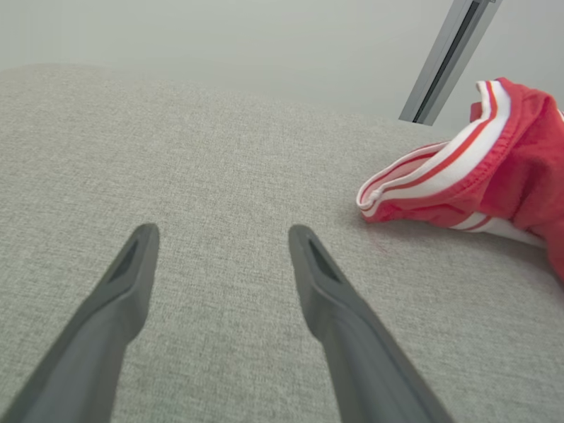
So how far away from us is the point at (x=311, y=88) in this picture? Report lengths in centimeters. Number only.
66.9
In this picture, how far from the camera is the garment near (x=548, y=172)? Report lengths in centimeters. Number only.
18.1
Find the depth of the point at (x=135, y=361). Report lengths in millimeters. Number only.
133
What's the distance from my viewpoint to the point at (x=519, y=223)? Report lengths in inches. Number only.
8.4
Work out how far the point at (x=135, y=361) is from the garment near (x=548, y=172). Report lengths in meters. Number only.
0.208
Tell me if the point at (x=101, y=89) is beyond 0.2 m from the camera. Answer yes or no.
yes
